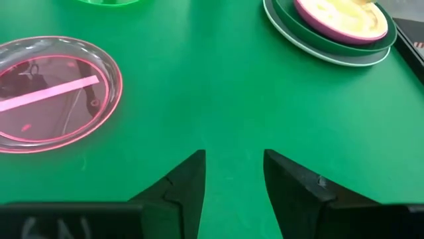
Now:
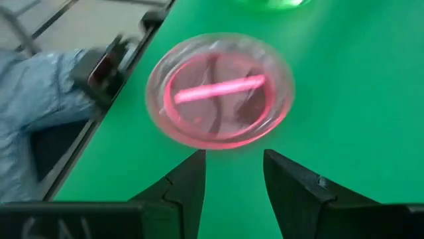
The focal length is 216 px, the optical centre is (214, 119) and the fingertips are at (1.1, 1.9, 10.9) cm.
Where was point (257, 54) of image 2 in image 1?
[81, 52]
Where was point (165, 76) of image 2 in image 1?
out of view
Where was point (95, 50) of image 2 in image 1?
out of view
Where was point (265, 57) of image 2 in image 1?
[90, 55]
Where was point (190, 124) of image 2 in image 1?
[18, 133]
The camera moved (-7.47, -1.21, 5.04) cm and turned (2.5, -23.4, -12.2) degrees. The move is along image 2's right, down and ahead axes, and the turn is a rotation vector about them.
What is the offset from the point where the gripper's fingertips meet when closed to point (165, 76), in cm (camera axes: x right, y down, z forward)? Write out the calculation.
In image 1: out of view, so can't triangulate
Depth ~ 26.3 cm
Right of the camera = (x - centre x) * depth / focal length = (165 - 214) * 26.3 / 216 = -6.0 cm
Down from the camera = (y - centre y) * depth / focal length = (76 - 119) * 26.3 / 216 = -5.2 cm
From the fingertips = (right, down, depth) - fingertips = (-6.0, -5.2, 26.3) - (1.1, 1.9, 10.9) = (-7.1, -7.1, 15.4) cm
Between the fingers? no
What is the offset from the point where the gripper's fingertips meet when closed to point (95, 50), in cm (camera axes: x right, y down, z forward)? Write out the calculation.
In image 1: out of view, so can't triangulate
Depth ~ 22.9 cm
Right of the camera = (x - centre x) * depth / focal length = (95 - 214) * 22.9 / 216 = -12.6 cm
Down from the camera = (y - centre y) * depth / focal length = (50 - 119) * 22.9 / 216 = -7.3 cm
From the fingertips = (right, down, depth) - fingertips = (-12.6, -7.3, 22.9) - (1.1, 1.9, 10.9) = (-13.7, -9.2, 12.0) cm
Between the fingers? no
